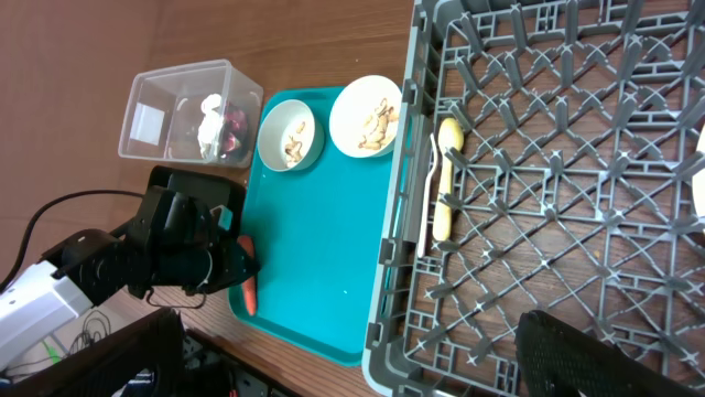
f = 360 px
Looking at the image, is the pale yellow utensil @ (452,137) situated on the gripper's left or right?

Right.

Tell me the distance from the viewpoint to the pale yellow utensil @ (452,137). Roughly is fine.

0.45 m.

